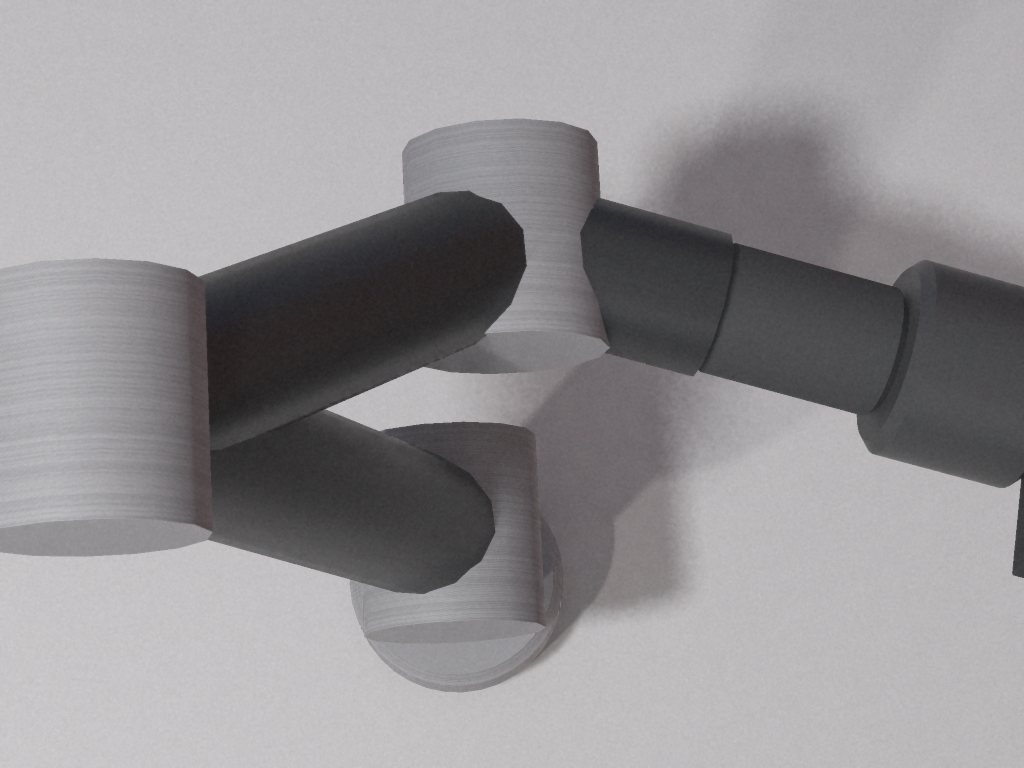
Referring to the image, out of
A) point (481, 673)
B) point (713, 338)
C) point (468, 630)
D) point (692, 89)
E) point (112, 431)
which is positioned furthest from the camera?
point (692, 89)

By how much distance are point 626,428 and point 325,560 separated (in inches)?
11.59

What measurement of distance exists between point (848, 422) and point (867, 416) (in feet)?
0.715

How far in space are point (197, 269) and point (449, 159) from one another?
0.972ft

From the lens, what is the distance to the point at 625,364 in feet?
3.912

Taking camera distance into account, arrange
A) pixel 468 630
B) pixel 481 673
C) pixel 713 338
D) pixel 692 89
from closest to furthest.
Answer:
pixel 713 338 → pixel 468 630 → pixel 481 673 → pixel 692 89

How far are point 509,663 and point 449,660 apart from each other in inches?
0.92

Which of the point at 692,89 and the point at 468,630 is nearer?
the point at 468,630

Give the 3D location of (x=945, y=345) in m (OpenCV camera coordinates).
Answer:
(0.139, -0.012, 0.934)

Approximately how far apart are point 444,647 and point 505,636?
0.300 ft

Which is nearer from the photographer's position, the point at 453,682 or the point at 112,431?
the point at 112,431

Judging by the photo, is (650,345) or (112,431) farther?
(650,345)

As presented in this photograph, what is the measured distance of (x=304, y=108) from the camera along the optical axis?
3.985 feet

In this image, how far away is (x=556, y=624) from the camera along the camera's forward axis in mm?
1171

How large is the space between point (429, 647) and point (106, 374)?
398 mm

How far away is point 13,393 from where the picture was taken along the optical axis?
76.0 centimetres

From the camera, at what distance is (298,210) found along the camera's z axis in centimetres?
120.6

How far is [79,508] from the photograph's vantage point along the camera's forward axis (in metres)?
0.750

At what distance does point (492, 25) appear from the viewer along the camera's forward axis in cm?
122.2

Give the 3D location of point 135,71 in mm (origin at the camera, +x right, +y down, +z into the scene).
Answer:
(-157, -131, 1218)

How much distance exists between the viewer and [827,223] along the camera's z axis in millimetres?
1204

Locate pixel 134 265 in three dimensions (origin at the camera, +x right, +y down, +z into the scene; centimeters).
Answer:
(-9.9, -3.1, 76.7)

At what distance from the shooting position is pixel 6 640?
1170 millimetres
